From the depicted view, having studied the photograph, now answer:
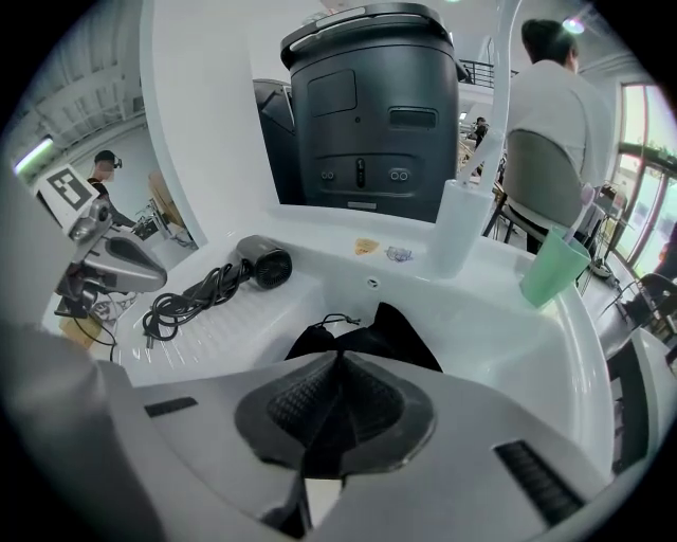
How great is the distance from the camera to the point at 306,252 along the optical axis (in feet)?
0.900

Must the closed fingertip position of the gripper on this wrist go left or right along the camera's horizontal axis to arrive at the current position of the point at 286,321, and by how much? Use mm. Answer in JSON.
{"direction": "left", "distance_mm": 78}

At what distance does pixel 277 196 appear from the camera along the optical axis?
1.436 ft

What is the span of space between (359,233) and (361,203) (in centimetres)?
27.1

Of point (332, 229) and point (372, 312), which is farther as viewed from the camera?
point (332, 229)

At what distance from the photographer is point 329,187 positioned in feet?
1.677

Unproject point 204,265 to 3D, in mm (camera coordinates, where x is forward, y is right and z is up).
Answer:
(265, -278, 14)

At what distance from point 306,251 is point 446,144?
0.457 metres

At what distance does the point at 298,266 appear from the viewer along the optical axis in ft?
0.983

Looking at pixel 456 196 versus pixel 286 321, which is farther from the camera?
pixel 286 321

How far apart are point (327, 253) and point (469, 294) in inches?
8.27

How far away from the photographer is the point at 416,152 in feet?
1.127

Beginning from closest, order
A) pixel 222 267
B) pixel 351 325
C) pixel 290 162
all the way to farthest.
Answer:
pixel 222 267 < pixel 351 325 < pixel 290 162

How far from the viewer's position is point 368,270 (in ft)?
0.754

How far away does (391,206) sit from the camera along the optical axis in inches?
18.35

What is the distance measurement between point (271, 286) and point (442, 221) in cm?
26.3

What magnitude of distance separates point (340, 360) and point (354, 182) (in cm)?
50.2

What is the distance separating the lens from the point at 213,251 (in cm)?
28.8

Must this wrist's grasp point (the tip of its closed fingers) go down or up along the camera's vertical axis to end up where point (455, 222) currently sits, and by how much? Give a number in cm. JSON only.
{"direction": "up", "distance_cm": 10.5}

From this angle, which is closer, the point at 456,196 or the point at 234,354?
the point at 456,196

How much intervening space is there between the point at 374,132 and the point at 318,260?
1.274ft

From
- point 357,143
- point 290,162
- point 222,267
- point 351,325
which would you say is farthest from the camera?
point 290,162

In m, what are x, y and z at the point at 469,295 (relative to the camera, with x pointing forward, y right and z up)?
(0.167, 0.159, -0.030)

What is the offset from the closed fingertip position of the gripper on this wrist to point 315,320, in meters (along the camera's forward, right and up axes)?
(0.178, -0.041, -0.036)

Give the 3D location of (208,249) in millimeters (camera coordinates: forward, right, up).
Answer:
(286, -289, 49)

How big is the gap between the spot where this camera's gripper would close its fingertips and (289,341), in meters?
0.161

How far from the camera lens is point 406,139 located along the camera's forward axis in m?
0.329
